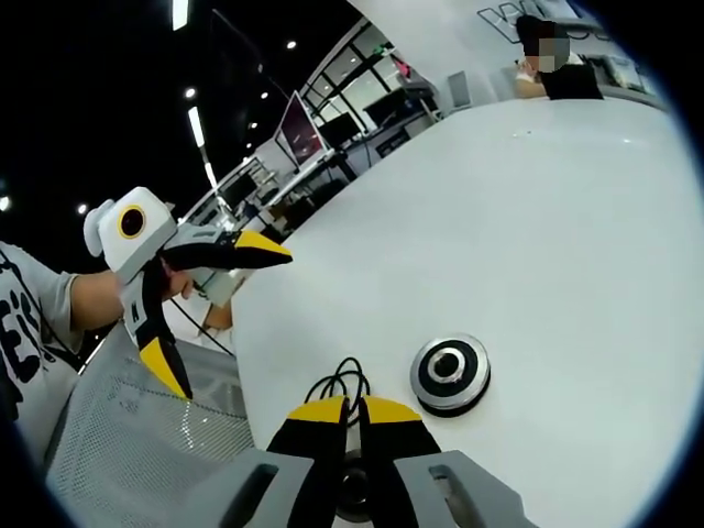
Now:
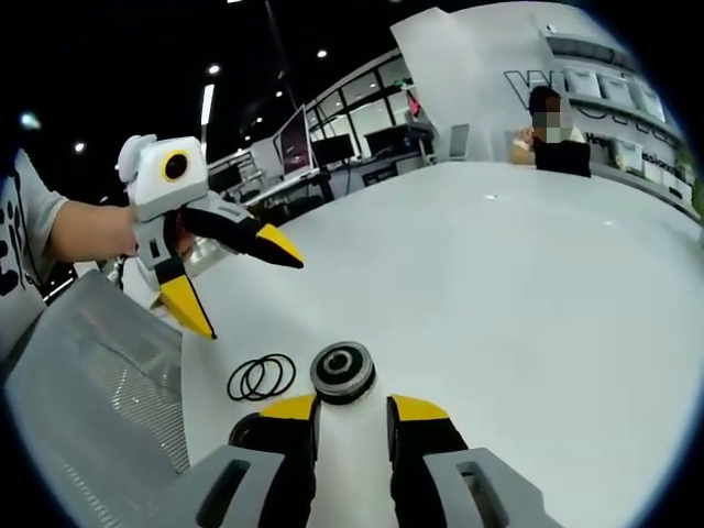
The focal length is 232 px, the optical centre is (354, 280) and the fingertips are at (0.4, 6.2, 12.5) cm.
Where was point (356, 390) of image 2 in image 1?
[472, 399]
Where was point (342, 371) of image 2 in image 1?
[455, 377]
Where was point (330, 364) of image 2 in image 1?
[437, 370]
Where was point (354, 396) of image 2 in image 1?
[468, 405]
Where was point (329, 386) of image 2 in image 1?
[440, 399]
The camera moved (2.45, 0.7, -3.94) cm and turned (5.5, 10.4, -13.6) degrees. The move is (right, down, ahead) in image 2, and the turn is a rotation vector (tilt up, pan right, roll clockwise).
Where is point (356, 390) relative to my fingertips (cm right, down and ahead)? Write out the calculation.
Match in image 1: (472, 399)
Lens distortion: too large to triangulate
Estimated depth ≈ 13.2 cm
Right of the camera ≈ 0.1 cm
Down from the camera ≈ 6.8 cm
From the fingertips = (right, down, depth) − fingertips = (0.1, 6.8, 13.2) − (0.4, 6.2, 12.5) = (-0.3, 0.6, 0.7) cm
Between the fingers? maybe
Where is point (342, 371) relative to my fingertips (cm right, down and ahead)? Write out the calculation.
Match in image 1: (455, 377)
Lens distortion: too large to triangulate
Estimated depth ≈ 13.7 cm
Right of the camera ≈ -0.7 cm
Down from the camera ≈ 5.7 cm
From the fingertips = (right, down, depth) − fingertips = (-0.7, 5.7, 13.7) − (0.4, 6.2, 12.5) = (-1.1, -0.5, 1.2) cm
Between the fingers? maybe
